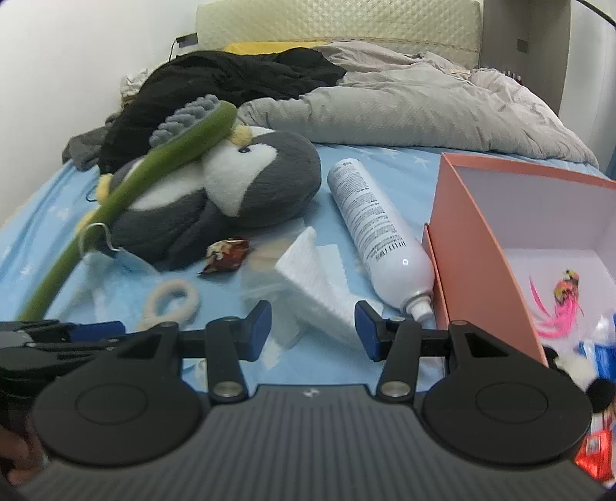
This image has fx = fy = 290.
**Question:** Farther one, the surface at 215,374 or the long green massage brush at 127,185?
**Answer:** The long green massage brush at 127,185 is the farther one.

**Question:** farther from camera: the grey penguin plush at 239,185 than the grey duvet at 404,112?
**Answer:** Nope

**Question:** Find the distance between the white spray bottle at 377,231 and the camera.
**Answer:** Somewhere near 27 centimeters.

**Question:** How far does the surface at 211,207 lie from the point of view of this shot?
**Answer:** Its depth is about 30 centimeters.

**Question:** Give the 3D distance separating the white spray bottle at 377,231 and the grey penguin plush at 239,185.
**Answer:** The distance is about 15 centimeters.

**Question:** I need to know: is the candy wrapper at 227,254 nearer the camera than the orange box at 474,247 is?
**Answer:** Nope

